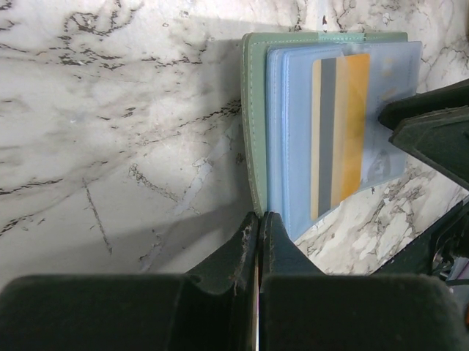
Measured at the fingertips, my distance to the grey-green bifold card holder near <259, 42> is 7.7 centimeters.
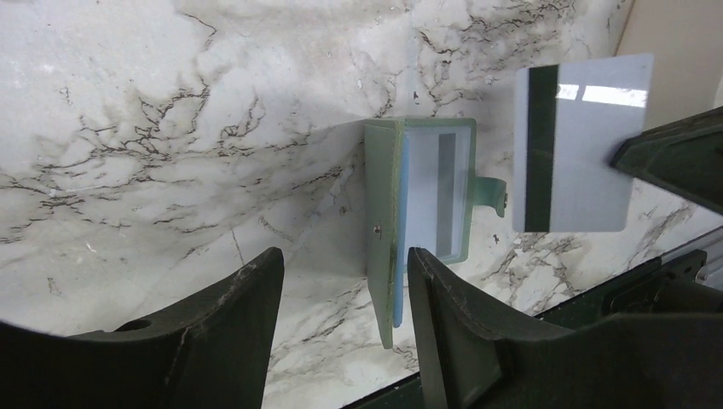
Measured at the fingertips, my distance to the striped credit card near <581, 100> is 12.5 centimeters.
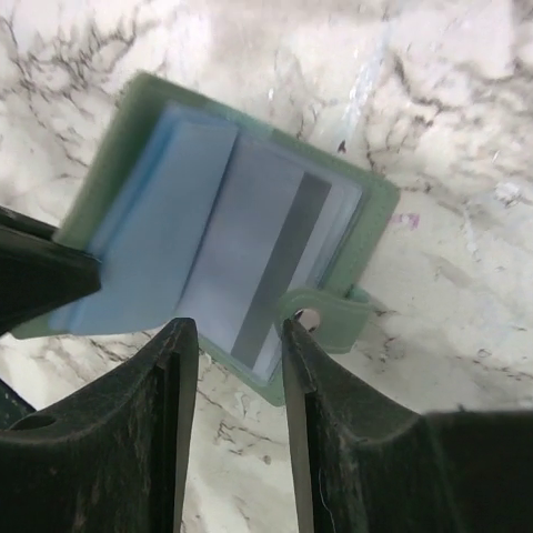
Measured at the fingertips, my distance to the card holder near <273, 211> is 6.6 centimeters.
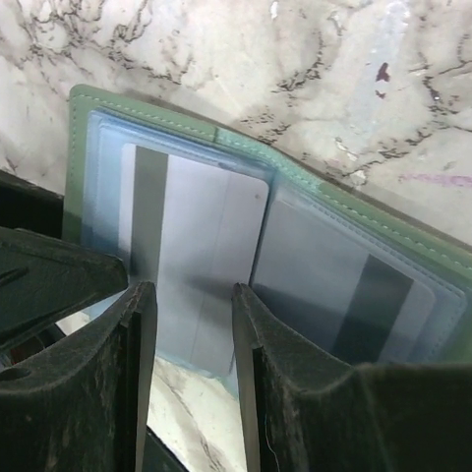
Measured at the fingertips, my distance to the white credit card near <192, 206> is 3.0 centimeters.
